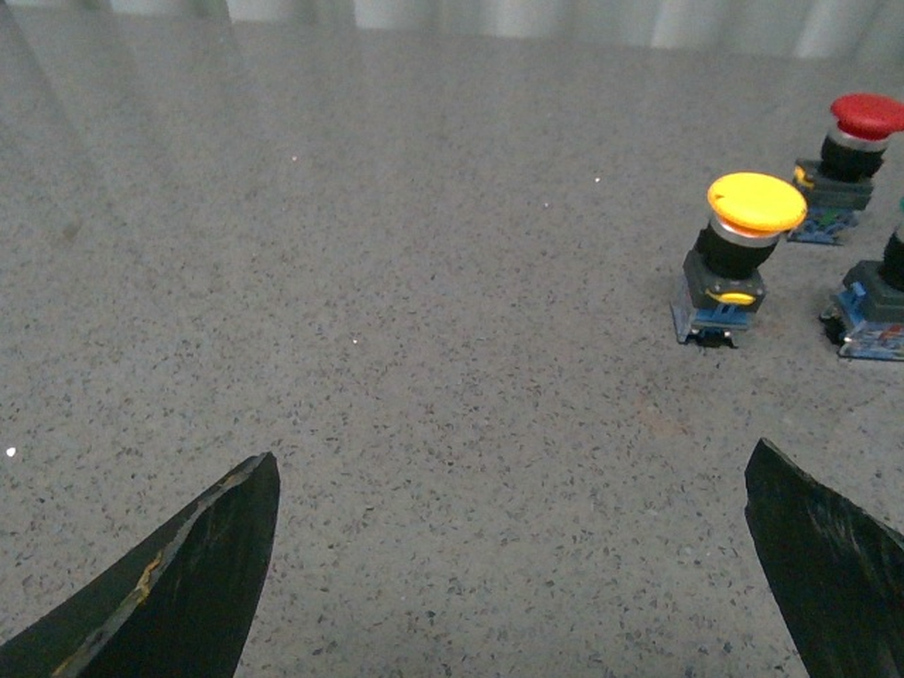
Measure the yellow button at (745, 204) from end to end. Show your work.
Physical size ≈ 3.8 cm
Opposite edges: (711, 204), (805, 204)
Size in pixels = 805 − 711 = 94 px
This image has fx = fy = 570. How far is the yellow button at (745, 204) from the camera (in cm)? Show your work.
Distance from the camera = focal length × physical size / size in pixels = 570 × 3.8 / 94 = 23.0 cm
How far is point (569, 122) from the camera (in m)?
0.454
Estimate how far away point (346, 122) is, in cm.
45.6
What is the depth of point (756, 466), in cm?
9.7
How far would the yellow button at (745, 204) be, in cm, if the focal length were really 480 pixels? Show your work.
Distance from the camera = focal length × physical size / size in pixels = 480 × 3.8 / 94 = 19.4 cm
